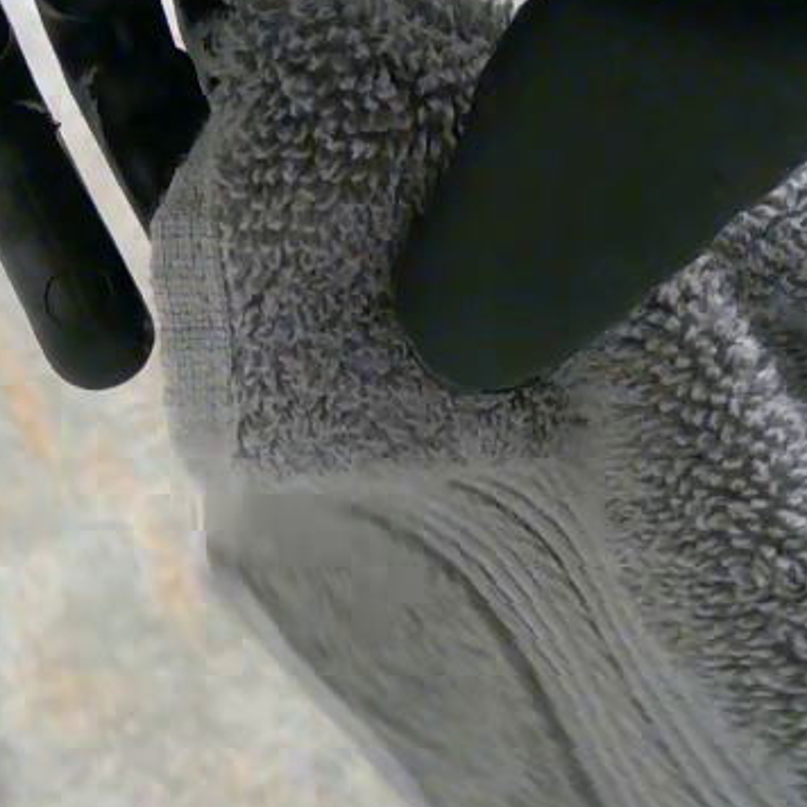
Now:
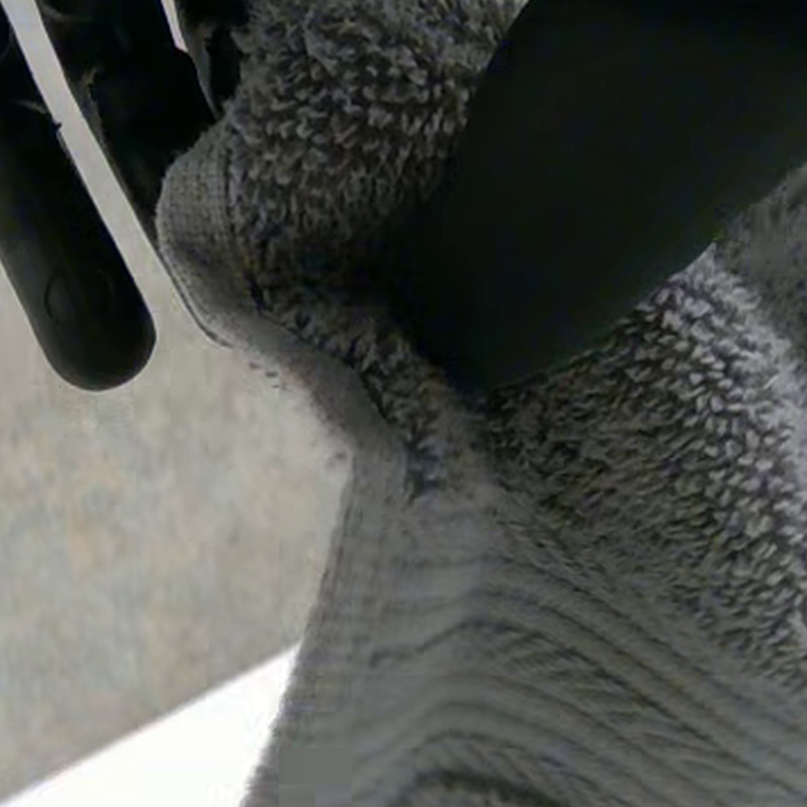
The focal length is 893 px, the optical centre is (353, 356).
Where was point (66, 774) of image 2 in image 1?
out of view
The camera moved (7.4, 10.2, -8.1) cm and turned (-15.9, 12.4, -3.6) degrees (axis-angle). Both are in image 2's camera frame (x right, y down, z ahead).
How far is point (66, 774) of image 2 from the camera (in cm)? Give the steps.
Same point in image 1: out of view, so can't triangulate
Estimated depth ~ 65.9 cm
